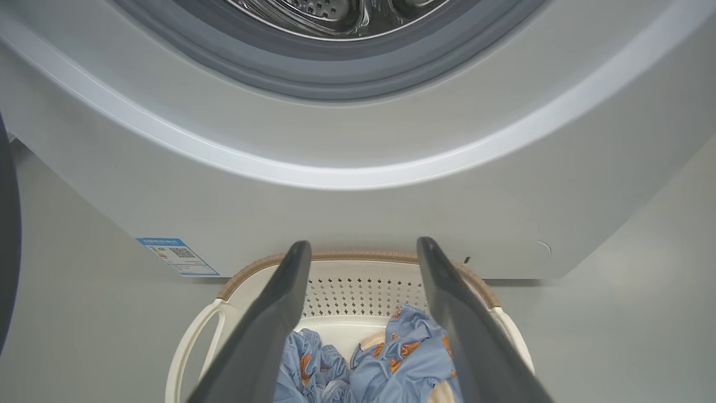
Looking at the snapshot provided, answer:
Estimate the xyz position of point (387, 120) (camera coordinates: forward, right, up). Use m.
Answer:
(0.225, 0.025, 0.076)

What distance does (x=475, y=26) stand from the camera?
0.579 ft

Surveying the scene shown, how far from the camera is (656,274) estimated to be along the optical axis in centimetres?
47.2

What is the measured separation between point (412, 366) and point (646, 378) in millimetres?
379

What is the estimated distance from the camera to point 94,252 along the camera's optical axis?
1.555 feet

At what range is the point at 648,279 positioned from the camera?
46.6cm

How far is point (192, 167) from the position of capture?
0.246 m

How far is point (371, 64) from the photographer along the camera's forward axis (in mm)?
198

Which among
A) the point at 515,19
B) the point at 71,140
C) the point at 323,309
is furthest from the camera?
the point at 323,309

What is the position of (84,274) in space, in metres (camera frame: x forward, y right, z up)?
(0.451, -0.469, -0.106)

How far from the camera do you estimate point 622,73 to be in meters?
0.174

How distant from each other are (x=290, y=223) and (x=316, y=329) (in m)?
0.182

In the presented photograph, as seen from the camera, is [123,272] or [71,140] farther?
[123,272]

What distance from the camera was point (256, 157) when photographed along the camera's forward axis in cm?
25.6

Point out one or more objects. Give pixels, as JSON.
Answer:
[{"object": "washing machine", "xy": [358, 202]}]

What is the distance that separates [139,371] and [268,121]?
40.3 cm

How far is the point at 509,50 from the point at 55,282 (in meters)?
0.709
